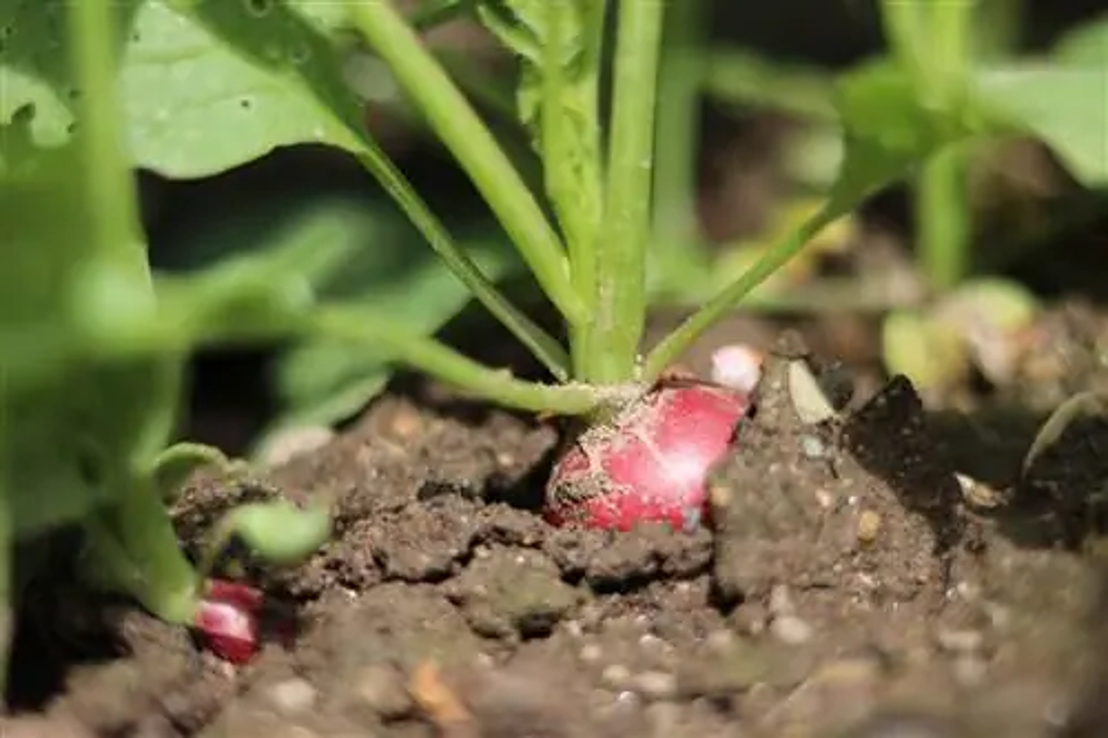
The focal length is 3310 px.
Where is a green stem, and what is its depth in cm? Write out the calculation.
Pixel: (450, 364)
Edge pixels: (313, 315), (590, 411)
Span in the image = sqrt((590 - 313)^2 + (411 - 315)^2) = 293 px
Actual span: about 3.4 cm
Depth = focal length * actual span / span in the image = 3310 * 3.4 / 293 = 38.4 cm
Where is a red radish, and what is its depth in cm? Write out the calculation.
Pixel: (648, 459)
Edge pixels: (548, 519), (747, 397)
Span in the image = sqrt((747 - 548)^2 + (519 - 397)^2) = 233 px
Actual span: about 2.9 cm
Depth = focal length * actual span / span in the image = 3310 * 2.9 / 233 = 41.2 cm
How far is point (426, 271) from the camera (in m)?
0.466
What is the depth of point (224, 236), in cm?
51.0
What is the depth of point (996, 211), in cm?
53.7
